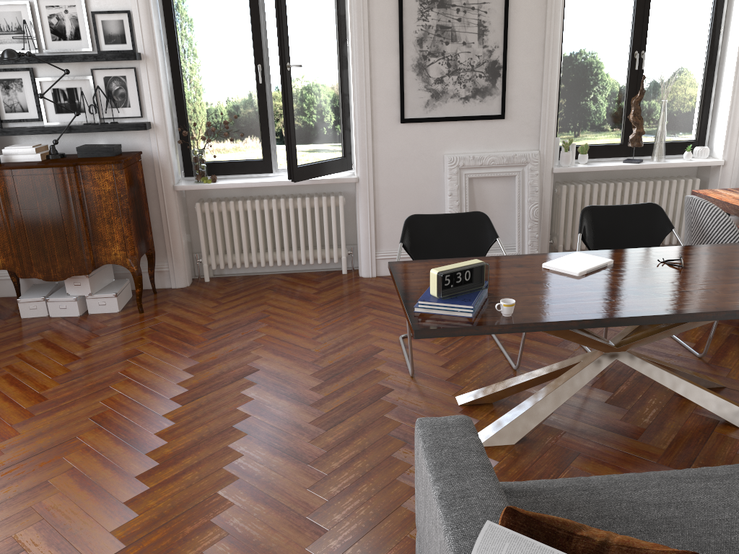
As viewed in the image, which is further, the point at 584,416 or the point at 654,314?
the point at 584,416

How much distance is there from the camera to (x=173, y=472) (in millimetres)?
3045

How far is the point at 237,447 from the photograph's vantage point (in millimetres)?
3224

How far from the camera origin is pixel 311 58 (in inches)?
201

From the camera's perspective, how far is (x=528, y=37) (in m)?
5.22

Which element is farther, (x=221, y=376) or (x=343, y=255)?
(x=343, y=255)

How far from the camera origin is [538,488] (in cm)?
223

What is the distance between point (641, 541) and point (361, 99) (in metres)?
4.37

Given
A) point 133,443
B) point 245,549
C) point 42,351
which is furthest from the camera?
point 42,351

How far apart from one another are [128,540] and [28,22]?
4.14 metres

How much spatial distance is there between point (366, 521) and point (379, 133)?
355 centimetres

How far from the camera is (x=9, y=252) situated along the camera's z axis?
483 centimetres

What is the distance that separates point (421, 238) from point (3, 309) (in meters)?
3.57

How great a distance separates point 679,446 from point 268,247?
375 cm

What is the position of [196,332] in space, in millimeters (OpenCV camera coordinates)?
(-1264, 301, 4678)

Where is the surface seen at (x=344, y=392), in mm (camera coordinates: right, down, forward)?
(-145, 594, 3731)

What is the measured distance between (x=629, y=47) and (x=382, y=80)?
223 cm

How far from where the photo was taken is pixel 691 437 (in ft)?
10.4

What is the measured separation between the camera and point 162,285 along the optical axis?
565cm

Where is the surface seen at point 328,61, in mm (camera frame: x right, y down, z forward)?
(-335, -1884, 5256)

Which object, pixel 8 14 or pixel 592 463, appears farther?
pixel 8 14

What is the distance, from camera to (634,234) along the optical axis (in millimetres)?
4259

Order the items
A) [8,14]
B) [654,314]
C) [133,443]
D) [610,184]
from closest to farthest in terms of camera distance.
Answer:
[654,314], [133,443], [8,14], [610,184]
